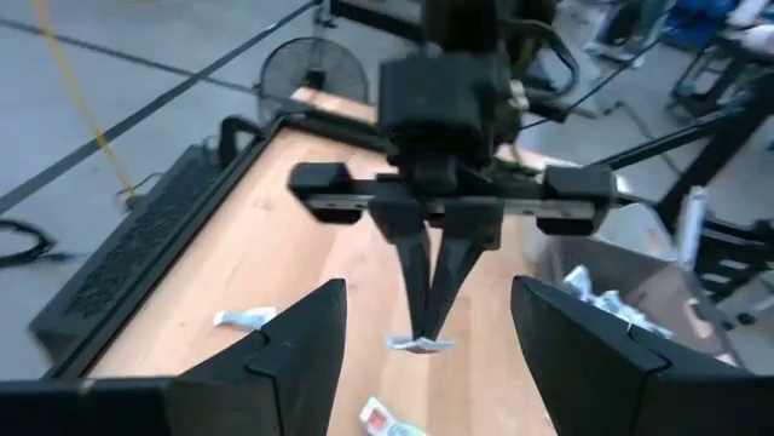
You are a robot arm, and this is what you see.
Which way is the small white packet at (x=248, y=320), left or right of the gripper jaws?
(1) left
(2) right
1
tcp to the small white packet at (x=248, y=320) along the approach axis, how far
(1) 39 centimeters
(2) 25 centimeters
2
by how far is the small white packet at (x=248, y=320) above or below the gripper axis in the wrist cam image
(1) down 18 centimeters
(2) up 18 centimeters
1
